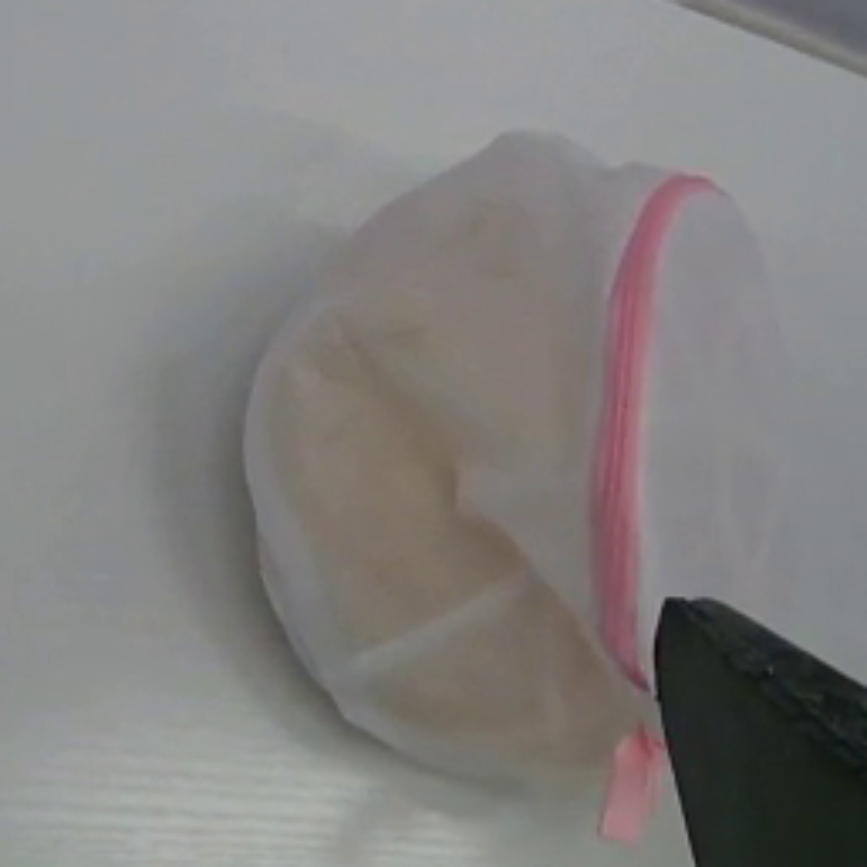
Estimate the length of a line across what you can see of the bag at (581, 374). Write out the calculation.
Real size ≈ 17.5 cm
Edges: (369, 729), (699, 179)
Size in the image = sqrt((699 - 369)^2 + (729 - 179)^2) = 641 px
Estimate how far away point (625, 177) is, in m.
0.355
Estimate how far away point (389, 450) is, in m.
0.354
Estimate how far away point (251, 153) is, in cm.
43.8
